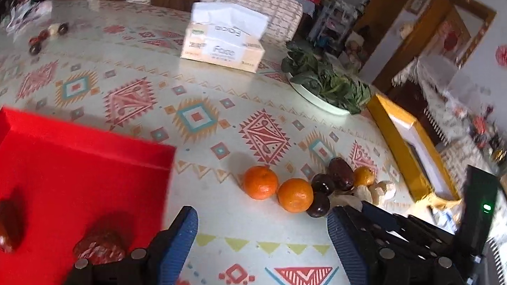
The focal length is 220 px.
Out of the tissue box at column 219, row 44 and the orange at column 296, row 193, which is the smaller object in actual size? The orange
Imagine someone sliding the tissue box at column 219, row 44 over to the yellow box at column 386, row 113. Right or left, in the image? Right
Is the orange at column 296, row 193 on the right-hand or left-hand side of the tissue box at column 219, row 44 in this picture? Right
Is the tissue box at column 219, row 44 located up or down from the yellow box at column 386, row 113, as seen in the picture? Up
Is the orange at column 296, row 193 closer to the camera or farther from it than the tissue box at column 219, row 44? Closer
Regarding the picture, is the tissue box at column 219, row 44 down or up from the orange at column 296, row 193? Up
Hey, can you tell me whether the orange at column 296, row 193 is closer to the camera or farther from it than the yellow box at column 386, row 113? Closer
